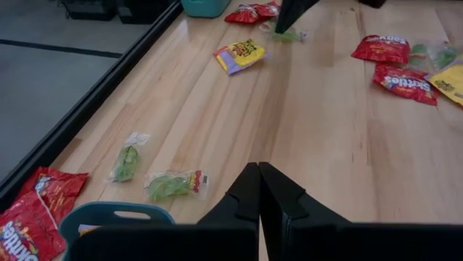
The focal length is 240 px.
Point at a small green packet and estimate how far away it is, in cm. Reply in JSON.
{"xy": [127, 162], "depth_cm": 28.5}
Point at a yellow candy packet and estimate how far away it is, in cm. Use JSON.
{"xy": [236, 55], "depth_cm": 40.3}
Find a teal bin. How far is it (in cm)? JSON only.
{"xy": [95, 214], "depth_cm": 19.9}
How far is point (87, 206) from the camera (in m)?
0.20
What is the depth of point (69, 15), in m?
2.51
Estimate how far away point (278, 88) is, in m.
0.36
